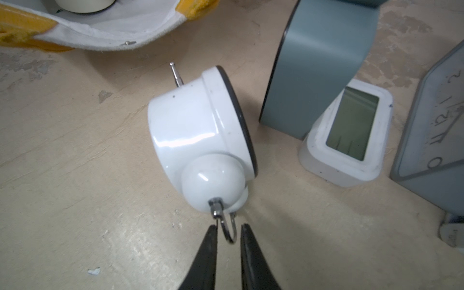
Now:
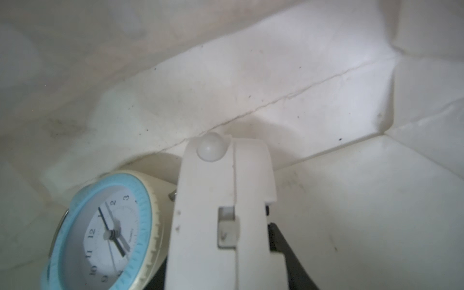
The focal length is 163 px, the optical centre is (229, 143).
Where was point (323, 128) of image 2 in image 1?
out of view
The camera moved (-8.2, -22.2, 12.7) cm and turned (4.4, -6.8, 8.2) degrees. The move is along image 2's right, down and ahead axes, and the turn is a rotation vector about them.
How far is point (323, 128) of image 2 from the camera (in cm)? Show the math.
Same point in image 1: out of view, so can't triangulate
Depth by eye: about 12.3 cm
